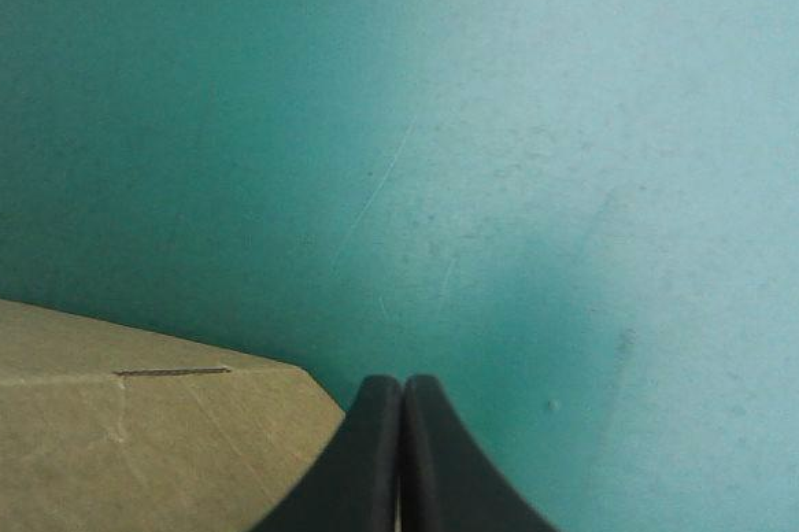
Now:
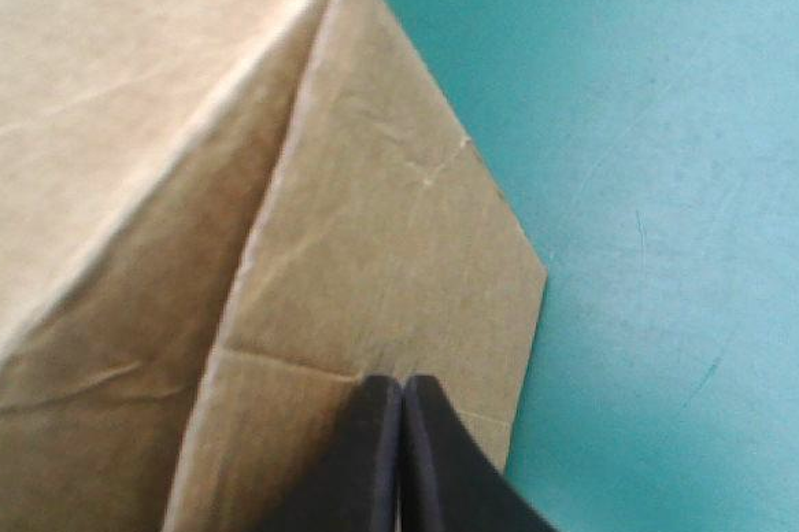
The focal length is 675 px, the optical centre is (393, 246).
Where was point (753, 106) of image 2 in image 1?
[456, 185]
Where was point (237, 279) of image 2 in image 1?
out of view
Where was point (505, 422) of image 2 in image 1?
hidden
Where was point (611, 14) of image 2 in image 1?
[326, 106]
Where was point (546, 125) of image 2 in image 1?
[288, 221]
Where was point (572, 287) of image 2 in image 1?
[336, 369]
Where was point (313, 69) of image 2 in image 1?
out of view
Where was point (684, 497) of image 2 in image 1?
out of view
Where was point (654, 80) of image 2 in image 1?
[373, 168]
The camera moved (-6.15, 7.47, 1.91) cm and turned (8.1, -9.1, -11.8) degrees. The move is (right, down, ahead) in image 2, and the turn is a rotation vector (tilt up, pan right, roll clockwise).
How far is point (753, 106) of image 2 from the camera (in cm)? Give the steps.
In image 1: (456, 185)
Lens distortion: small
Corrected for the turn = (456, 185) rotated by (-8.1, 9.1, 11.8) degrees = (568, 306)
Disparity in y = 306 − 106 = 200 px
Pixels from centre = 306 − 246 = 60 px
Depth = (focal length × move down − pixels from centre × move ahead) / disparity = (675 × 7.47 − 60 × 1.91) / 200 = (5042.25 − 114.6) / 200 = 4927.65 / 200 = 24.6 cm
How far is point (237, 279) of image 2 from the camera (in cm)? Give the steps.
In image 1: out of view, so can't triangulate
Depth by eye ≈ 8.9 cm
